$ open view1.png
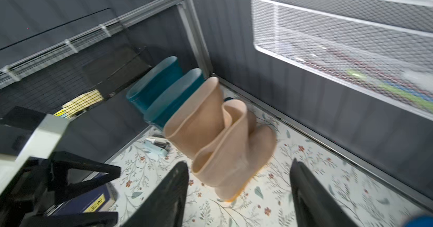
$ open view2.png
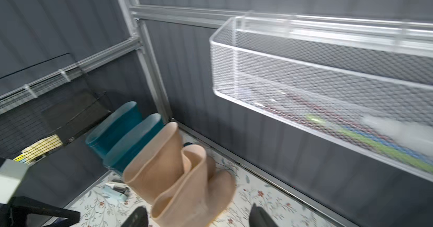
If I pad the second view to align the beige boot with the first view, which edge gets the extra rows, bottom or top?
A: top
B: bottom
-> B
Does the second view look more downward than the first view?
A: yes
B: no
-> B
